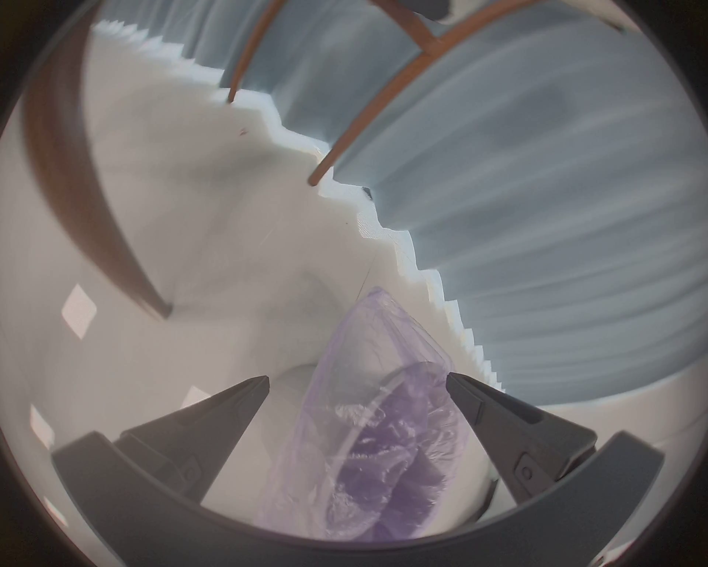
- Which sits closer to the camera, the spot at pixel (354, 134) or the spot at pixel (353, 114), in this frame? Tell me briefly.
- The spot at pixel (354, 134), it seems.
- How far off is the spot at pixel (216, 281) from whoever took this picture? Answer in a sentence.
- The depth is 0.308 metres.
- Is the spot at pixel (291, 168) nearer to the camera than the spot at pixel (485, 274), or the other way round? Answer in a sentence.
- The nearer one is the spot at pixel (291, 168).
